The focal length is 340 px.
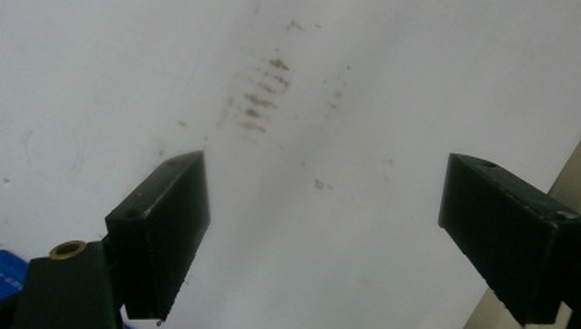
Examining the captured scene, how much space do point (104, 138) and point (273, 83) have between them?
155mm

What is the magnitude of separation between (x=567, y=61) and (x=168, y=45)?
0.318 metres

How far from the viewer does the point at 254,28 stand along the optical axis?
0.274m

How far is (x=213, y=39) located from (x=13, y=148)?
8.12 inches

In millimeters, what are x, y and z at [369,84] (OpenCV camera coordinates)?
(64, -64, 269)

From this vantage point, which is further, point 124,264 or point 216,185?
point 216,185

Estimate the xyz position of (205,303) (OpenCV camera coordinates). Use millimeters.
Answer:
(-74, 121, 294)

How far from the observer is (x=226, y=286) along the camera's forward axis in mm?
291

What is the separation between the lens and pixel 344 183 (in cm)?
27.7

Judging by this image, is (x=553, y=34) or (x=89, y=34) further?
(x=89, y=34)

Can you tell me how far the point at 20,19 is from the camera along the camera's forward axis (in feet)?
0.954

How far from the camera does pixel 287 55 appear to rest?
0.273 metres

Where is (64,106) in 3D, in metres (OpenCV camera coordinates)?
(-0.198, -0.051, 0.293)

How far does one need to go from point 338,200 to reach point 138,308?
0.713 ft

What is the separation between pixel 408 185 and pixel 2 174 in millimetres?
358

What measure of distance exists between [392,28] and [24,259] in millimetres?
381

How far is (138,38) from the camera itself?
0.283 m

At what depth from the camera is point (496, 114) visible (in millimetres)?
263

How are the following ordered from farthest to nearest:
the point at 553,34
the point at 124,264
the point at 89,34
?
the point at 89,34, the point at 553,34, the point at 124,264

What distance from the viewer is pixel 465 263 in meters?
0.273

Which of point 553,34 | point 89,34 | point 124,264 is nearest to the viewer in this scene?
point 124,264

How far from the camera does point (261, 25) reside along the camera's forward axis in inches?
10.76

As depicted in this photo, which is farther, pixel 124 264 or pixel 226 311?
pixel 226 311
